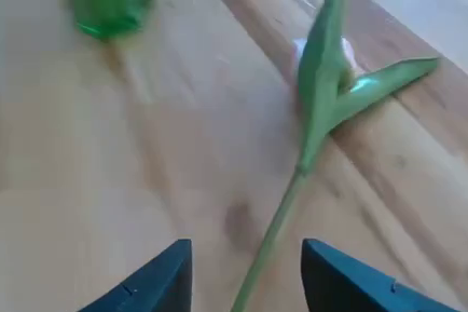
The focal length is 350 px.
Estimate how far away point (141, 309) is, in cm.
6.3
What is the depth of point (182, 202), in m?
0.187
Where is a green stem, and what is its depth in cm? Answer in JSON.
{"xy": [261, 259], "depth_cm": 16.3}
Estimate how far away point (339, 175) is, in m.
0.179
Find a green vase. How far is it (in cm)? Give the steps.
Pixel: (108, 16)
Opposite edges: (76, 19), (143, 19)
Size in pixels = 143 - 76 = 67 px
True size: about 5.3 cm
Depth = focal length * true size / size in pixels = 350 * 5.3 / 67 = 27.7 cm
